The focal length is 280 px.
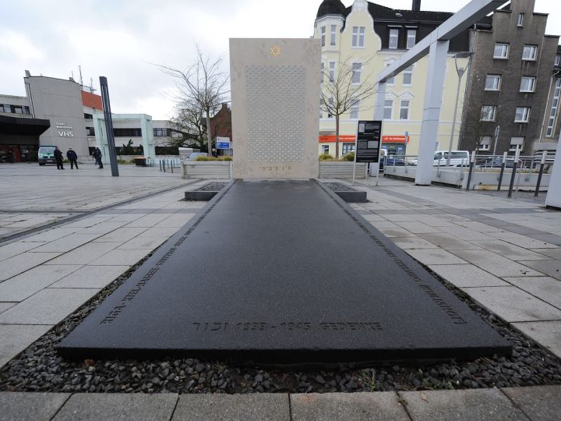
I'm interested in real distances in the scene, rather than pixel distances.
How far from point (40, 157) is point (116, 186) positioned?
2501cm

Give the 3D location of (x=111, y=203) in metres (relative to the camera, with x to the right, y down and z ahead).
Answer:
(-4.13, -0.16, 6.77)

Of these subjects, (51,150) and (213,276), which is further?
(51,150)

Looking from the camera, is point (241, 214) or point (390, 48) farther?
point (390, 48)

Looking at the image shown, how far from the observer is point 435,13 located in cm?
2965

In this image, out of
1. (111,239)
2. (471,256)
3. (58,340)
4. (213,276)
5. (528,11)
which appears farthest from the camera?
(528,11)

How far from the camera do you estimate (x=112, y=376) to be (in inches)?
57.8

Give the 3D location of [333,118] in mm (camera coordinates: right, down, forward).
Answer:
(5243, -9170, 27353)

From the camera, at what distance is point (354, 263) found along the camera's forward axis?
272 centimetres

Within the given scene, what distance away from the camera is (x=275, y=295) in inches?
82.9

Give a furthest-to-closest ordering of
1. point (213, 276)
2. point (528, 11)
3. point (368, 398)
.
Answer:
1. point (528, 11)
2. point (213, 276)
3. point (368, 398)

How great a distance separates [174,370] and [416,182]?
11.8 m

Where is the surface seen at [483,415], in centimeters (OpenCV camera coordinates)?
(90, 91, 121)

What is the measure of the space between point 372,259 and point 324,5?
103 feet

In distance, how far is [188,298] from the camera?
206 centimetres

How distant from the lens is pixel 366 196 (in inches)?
303

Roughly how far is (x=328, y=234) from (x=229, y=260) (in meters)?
1.45

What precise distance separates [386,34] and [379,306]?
32.7 meters

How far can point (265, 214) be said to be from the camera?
15.3 ft

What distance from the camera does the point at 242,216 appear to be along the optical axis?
456 centimetres

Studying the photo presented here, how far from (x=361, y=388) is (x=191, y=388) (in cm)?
86

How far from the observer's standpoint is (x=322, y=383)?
144cm

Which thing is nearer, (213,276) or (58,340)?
(58,340)
